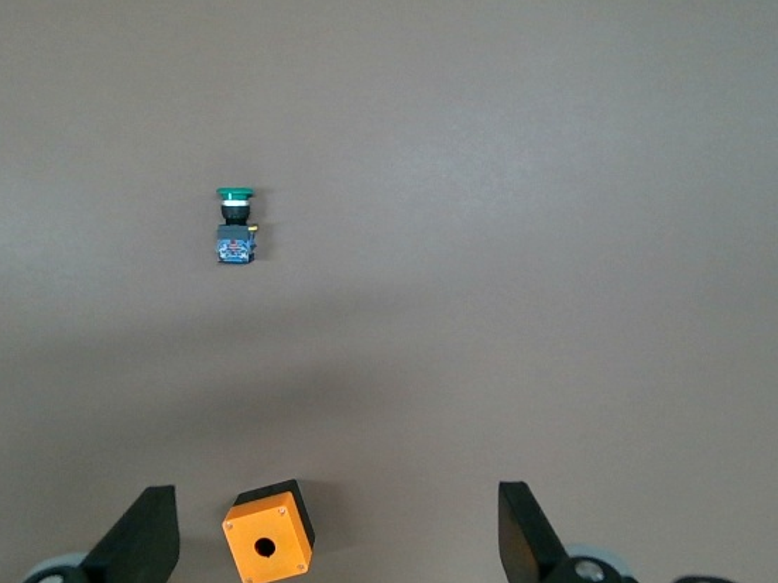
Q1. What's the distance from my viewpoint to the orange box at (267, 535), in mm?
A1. 574 mm

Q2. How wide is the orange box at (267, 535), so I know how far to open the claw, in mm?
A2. 87 mm

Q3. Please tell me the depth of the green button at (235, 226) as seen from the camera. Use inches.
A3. 22.3 in

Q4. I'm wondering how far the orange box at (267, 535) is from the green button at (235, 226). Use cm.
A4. 32.7 cm

